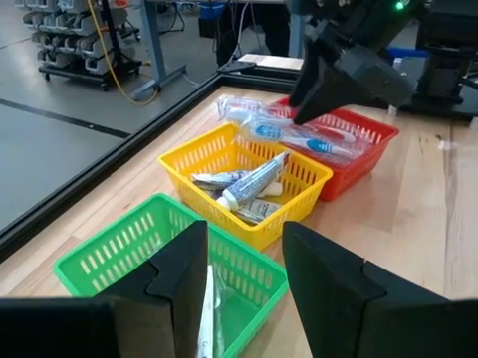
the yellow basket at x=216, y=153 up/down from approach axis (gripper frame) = 1.9 in down.
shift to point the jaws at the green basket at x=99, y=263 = 4.4 in left, then 4.1 in down.
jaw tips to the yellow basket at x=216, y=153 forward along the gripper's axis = 11.4 in.
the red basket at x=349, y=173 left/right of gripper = Right.
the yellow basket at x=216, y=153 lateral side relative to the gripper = Left.
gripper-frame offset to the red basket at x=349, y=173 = 5.0 in right, then 2.0 in down, then 8.8 in forward.
